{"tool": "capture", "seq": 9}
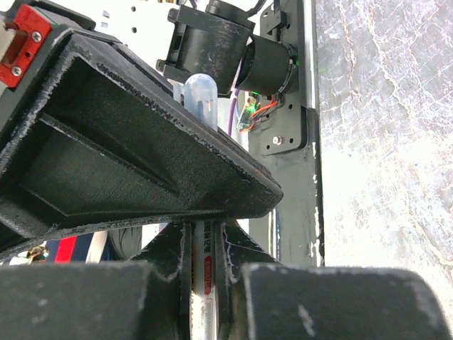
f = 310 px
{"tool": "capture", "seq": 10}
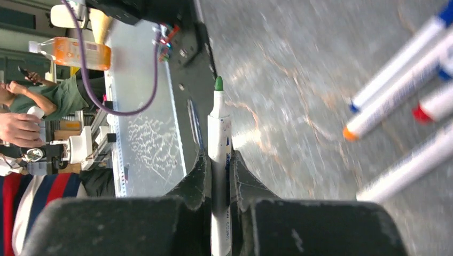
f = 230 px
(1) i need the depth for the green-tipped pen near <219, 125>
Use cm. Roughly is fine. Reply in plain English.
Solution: The distance from the camera to the green-tipped pen near <219, 125> is 12 centimeters.
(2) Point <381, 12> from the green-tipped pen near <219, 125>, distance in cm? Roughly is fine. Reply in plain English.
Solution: Taking depth into account, point <381, 12> and the green-tipped pen near <219, 125> are 15 centimeters apart.
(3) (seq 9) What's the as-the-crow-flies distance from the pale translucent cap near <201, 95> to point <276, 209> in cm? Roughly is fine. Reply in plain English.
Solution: In the real scene, the pale translucent cap near <201, 95> and point <276, 209> are separated by 28 centimeters, point to point.
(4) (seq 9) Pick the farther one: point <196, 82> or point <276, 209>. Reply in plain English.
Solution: Between point <196, 82> and point <276, 209>, the object deeper in the scene is point <276, 209>.
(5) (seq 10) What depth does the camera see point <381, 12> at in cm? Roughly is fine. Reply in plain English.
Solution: Relative to the camera, point <381, 12> sits at a depth of 17 centimeters.
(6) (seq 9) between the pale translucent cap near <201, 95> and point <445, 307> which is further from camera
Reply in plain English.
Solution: Of the pale translucent cap near <201, 95> and point <445, 307>, the more distant from the viewpoint is point <445, 307>.
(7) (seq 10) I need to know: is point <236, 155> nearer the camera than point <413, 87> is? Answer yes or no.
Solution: Yes.
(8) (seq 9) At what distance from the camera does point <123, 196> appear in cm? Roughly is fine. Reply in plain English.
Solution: Point <123, 196> lies at roughly 10 centimeters from the camera.
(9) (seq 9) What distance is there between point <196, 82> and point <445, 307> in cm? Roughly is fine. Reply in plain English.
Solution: The Euclidean distance from point <196, 82> to point <445, 307> measures 23 centimeters.
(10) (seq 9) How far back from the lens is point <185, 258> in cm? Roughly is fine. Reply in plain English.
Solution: The distance between the camera and point <185, 258> comes out to 8 centimeters.
